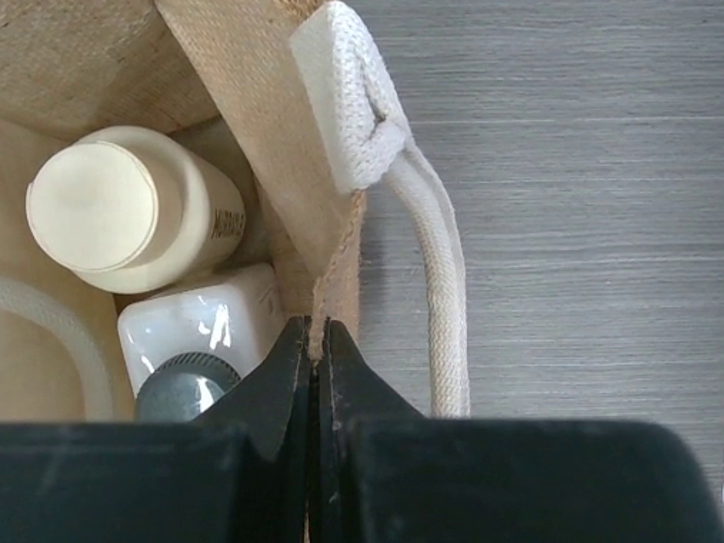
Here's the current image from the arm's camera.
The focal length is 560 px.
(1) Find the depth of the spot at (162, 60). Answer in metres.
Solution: approx. 0.201 m
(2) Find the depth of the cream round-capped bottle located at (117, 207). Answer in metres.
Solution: approx. 0.189 m
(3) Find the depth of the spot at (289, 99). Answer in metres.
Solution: approx. 0.148 m
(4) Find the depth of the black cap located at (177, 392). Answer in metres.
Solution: approx. 0.172 m
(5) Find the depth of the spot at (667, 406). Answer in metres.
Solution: approx. 0.382 m
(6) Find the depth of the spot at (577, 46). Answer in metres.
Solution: approx. 0.357 m
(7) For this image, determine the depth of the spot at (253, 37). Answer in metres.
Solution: approx. 0.140 m
